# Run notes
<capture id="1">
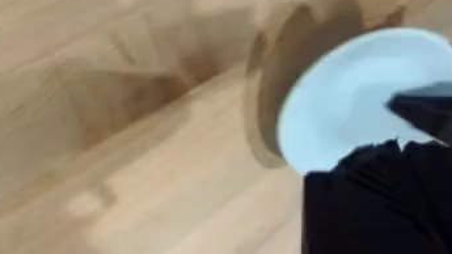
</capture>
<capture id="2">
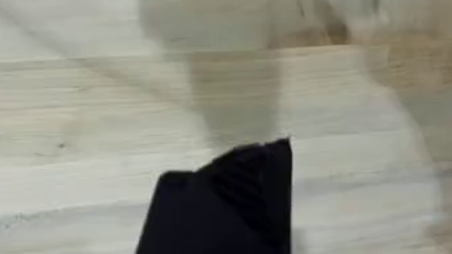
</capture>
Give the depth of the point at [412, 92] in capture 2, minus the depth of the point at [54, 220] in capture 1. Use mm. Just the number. 230
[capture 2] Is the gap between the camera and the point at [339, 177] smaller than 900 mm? yes
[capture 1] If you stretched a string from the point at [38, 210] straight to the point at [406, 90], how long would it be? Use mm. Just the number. 200
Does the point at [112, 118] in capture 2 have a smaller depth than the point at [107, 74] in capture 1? no
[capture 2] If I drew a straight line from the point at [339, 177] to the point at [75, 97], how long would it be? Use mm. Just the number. 260
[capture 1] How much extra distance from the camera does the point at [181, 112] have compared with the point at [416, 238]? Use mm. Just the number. 100
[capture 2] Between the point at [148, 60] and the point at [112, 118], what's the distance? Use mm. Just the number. 60
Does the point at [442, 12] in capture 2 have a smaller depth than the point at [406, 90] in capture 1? no
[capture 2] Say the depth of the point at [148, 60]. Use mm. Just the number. 403
